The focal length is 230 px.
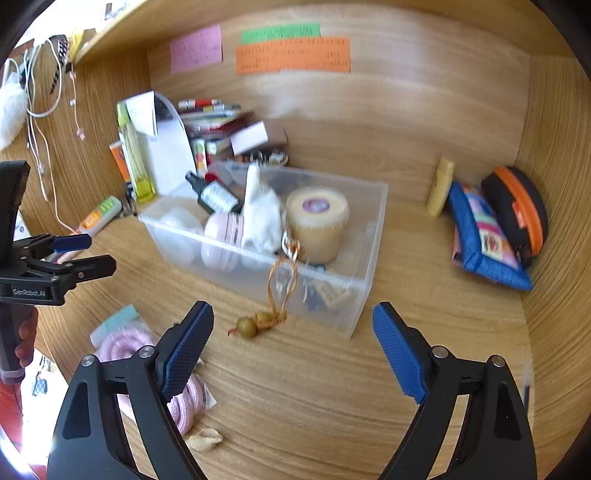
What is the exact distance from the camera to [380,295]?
0.750 feet

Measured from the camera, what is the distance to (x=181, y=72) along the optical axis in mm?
351

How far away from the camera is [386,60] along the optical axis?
0.241 m

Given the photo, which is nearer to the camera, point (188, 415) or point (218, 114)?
point (188, 415)

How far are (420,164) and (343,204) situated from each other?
0.216m

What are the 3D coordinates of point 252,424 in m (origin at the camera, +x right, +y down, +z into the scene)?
(-0.031, 0.140, 0.137)

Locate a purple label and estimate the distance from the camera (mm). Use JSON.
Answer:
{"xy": [316, 205], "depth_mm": 238}

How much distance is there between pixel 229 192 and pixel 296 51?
10.62 inches

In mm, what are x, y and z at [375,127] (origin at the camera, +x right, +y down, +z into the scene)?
(138, -197, 325)

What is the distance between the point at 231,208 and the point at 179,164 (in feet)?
0.638

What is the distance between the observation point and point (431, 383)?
0.054 m

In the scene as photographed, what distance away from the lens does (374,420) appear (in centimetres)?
13.4

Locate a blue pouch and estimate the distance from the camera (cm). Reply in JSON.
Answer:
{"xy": [484, 236], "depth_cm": 20.0}

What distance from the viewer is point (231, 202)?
26.3 cm

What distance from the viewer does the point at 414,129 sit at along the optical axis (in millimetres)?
298

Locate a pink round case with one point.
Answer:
(221, 236)

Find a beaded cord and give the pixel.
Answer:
(275, 295)

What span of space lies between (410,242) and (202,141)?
1.176 feet

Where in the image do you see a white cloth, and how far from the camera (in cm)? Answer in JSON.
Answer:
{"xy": [260, 218], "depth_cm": 20.8}

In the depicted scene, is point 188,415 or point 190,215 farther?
point 190,215

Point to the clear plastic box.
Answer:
[364,266]

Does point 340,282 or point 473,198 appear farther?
point 473,198

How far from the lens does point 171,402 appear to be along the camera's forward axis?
12.6cm
